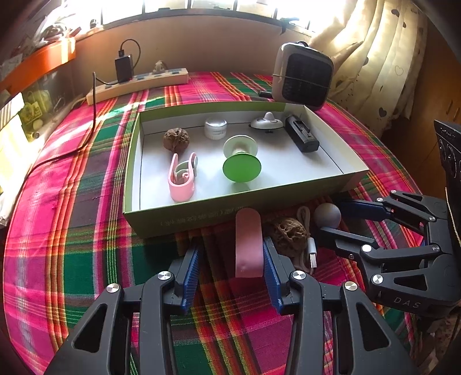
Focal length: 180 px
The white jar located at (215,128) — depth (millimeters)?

193 millimeters.

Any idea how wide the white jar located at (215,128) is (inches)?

1.0 inches.

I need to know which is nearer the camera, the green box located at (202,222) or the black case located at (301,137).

The green box.

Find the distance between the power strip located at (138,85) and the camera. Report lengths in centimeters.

30.0 centimeters.

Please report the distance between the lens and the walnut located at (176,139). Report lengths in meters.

0.165 meters.

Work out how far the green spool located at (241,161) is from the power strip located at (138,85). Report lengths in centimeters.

34.1 centimeters.

